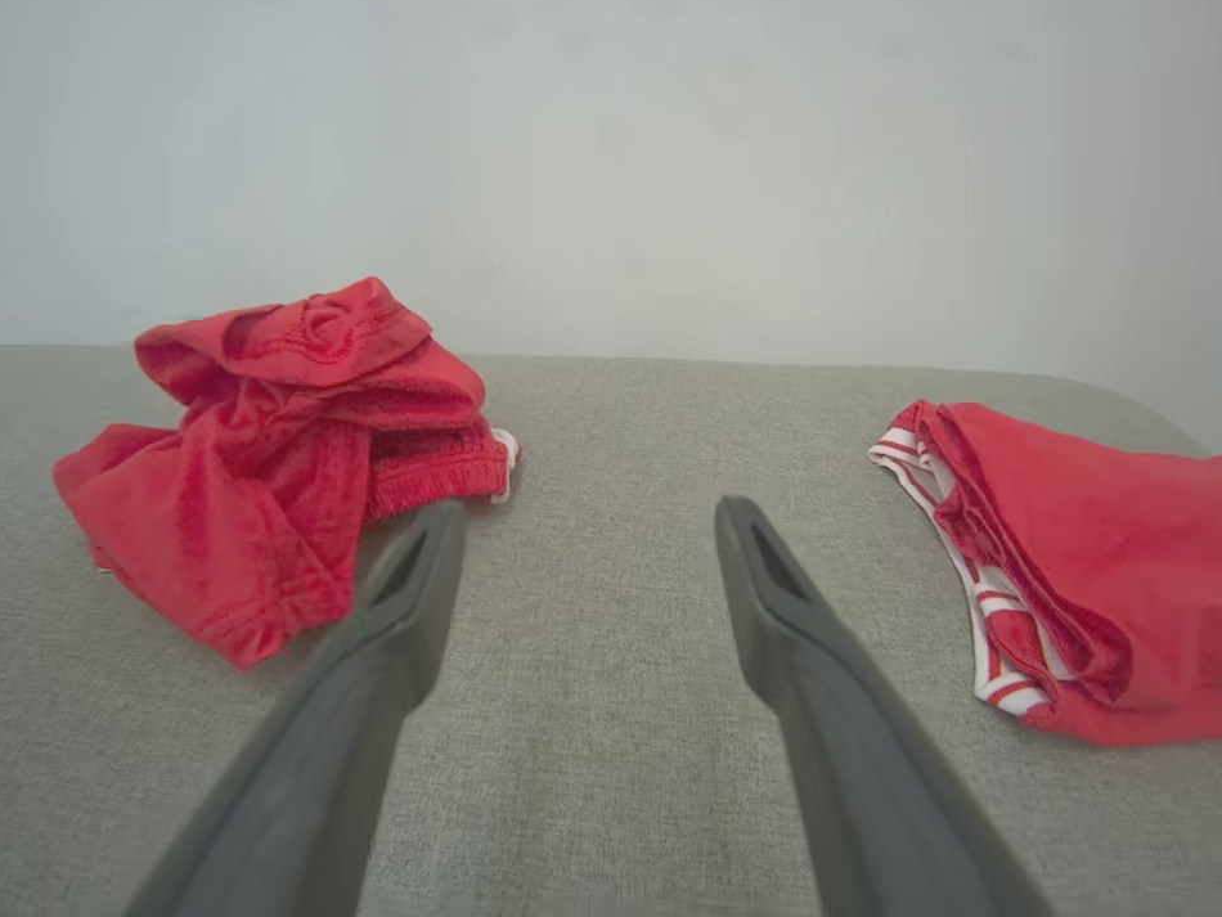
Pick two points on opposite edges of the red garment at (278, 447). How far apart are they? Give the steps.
Actual size ~ 13.9 cm
Edges: (117, 573), (430, 330)
Apparent size = sqrt((430 - 117)**2 + (573 - 330)**2) = 396 px
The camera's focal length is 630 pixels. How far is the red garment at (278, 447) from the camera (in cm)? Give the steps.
Distance = focal length * actual size / apparent size = 630 * 13.9 / 396 = 22.1 cm
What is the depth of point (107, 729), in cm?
20.5
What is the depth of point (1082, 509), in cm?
24.7
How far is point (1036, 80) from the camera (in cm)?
47.6
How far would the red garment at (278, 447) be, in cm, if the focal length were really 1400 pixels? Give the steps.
Distance = focal length * actual size / apparent size = 1400 * 13.9 / 396 = 49.1 cm
